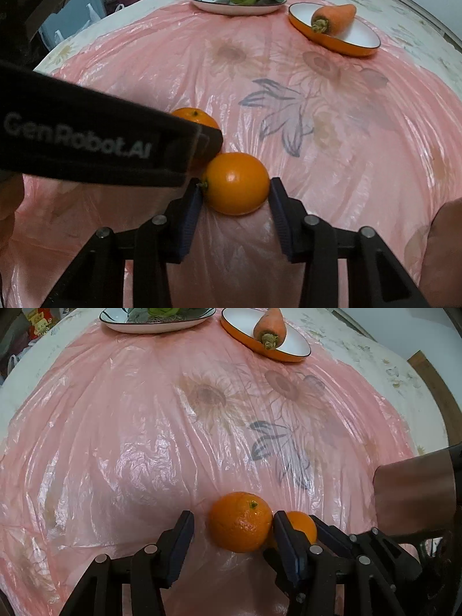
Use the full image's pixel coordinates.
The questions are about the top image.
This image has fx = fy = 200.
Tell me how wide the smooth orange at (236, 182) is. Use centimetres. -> Roughly 3.7 cm
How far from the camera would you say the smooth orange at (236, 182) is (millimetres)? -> Roughly 100 mm
